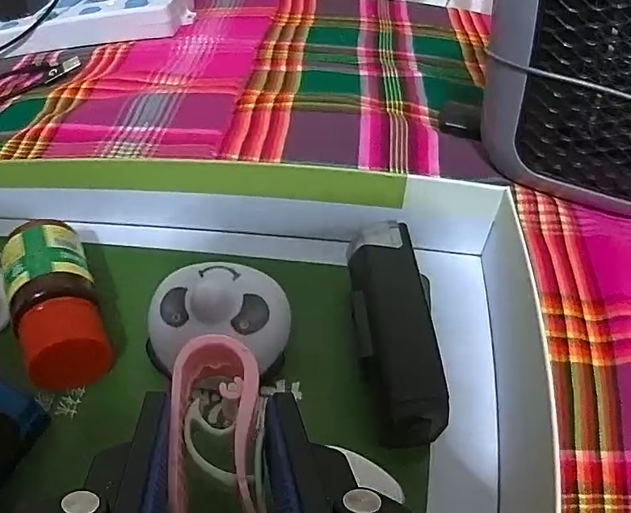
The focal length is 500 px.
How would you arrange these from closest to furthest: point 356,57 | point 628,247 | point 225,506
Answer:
point 225,506 → point 628,247 → point 356,57

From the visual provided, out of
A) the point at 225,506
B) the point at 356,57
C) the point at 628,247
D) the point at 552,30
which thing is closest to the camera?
the point at 225,506

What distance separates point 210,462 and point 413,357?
6.0 centimetres

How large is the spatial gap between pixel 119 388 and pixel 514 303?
0.128 m

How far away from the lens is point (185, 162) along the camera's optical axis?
17.0 centimetres

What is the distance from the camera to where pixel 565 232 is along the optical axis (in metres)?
0.205

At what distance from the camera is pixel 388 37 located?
336 millimetres

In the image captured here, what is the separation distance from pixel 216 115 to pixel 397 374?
18.3 centimetres

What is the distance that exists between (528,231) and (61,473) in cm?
20.2

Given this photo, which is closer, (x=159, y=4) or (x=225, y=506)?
(x=225, y=506)

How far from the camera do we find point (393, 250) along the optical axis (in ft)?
0.500

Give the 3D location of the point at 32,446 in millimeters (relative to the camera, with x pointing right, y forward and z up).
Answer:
(-86, 129, -60)

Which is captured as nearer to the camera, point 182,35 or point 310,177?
point 310,177

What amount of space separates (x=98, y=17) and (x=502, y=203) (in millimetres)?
321

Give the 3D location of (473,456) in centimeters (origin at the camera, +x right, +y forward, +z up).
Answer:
(5.0, 13.6, -5.8)

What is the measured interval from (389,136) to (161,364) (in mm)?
156

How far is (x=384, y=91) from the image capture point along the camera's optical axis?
0.280 metres

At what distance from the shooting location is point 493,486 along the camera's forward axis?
5.11 inches

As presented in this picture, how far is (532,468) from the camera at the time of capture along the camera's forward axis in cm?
11.2

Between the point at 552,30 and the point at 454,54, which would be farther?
the point at 454,54

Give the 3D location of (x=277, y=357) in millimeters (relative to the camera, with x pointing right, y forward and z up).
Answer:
(-11, 148, -30)

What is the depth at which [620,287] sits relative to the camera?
0.183m

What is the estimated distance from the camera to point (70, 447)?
13.1 cm
